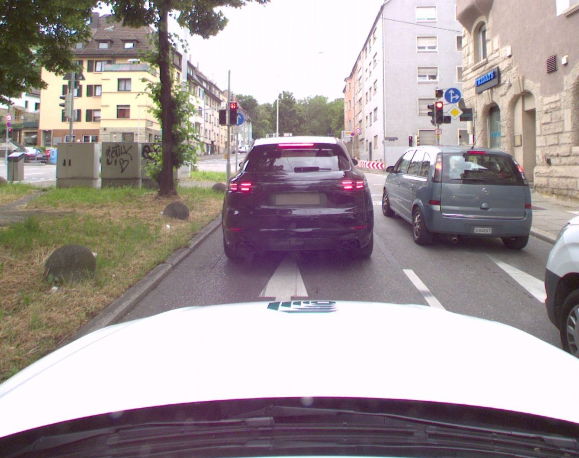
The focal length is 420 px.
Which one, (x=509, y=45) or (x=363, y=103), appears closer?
(x=509, y=45)

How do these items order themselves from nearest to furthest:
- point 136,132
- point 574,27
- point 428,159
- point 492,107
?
point 428,159 < point 574,27 < point 492,107 < point 136,132

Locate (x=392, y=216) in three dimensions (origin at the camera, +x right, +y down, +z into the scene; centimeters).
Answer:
(224, -28, 916)

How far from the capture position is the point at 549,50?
10.8 metres

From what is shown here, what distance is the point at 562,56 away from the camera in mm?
10289

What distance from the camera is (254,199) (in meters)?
5.11

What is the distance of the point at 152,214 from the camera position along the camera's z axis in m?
8.25

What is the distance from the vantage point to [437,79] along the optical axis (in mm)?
34185

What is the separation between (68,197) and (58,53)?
3.41 metres

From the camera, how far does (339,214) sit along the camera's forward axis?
515 cm

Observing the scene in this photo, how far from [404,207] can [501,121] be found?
8786 mm

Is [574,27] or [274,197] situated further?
[574,27]

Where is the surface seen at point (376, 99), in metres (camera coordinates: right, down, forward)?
(8.57, -12.41, 39.34)

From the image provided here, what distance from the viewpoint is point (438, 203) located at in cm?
627

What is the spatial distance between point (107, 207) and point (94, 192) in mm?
2131

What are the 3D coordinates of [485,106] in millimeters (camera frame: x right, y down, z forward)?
(7459, -4541, 15206)

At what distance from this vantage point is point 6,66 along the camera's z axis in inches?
331

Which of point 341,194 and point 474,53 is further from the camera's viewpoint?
point 474,53

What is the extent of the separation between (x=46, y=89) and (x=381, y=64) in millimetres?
32502

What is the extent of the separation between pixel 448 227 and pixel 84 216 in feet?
20.3

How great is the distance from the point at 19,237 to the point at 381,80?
35730 millimetres

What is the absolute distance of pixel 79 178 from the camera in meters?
12.6

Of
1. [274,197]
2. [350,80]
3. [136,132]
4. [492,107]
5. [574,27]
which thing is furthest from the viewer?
[350,80]
